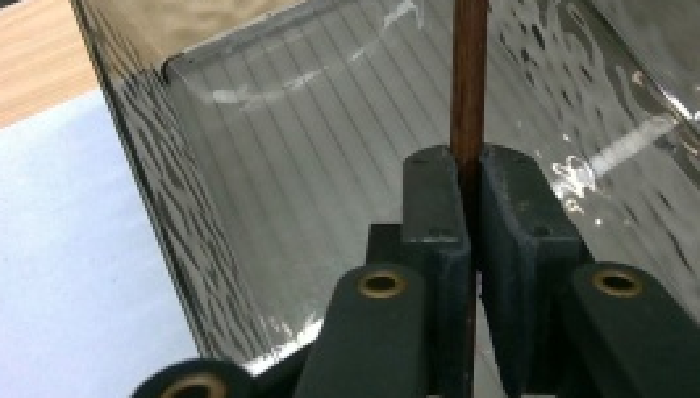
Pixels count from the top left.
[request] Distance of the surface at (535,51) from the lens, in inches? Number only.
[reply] 9.0
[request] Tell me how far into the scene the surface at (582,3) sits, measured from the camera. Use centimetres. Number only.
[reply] 17.8
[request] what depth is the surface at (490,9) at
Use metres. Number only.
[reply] 0.253
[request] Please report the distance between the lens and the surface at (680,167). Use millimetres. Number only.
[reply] 173
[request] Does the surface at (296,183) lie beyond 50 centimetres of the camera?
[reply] No.
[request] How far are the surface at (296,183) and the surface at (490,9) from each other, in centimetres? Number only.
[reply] 11.9
